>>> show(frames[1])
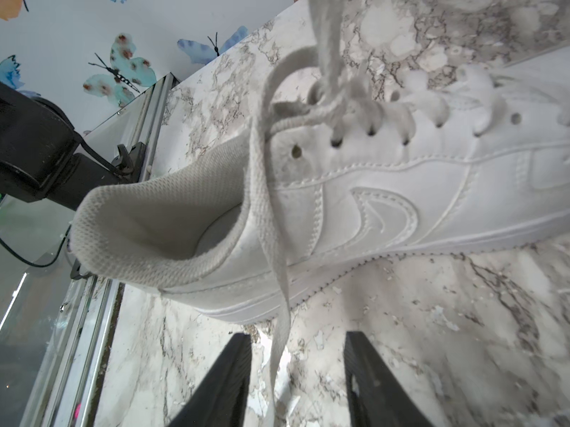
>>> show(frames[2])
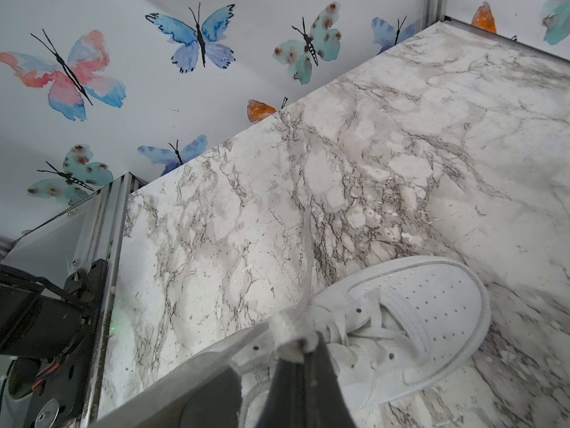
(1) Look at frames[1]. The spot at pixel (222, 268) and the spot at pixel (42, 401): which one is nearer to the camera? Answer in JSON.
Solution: {"value": "spot at pixel (222, 268)"}
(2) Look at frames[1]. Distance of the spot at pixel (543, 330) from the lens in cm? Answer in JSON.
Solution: {"value_cm": 10.7}
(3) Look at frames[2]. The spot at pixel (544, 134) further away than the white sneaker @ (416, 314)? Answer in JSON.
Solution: {"value": true}
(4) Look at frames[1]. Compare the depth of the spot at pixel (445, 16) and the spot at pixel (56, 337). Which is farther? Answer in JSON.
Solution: {"value": "spot at pixel (56, 337)"}
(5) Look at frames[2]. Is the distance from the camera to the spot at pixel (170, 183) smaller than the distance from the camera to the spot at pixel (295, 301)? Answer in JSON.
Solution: {"value": false}
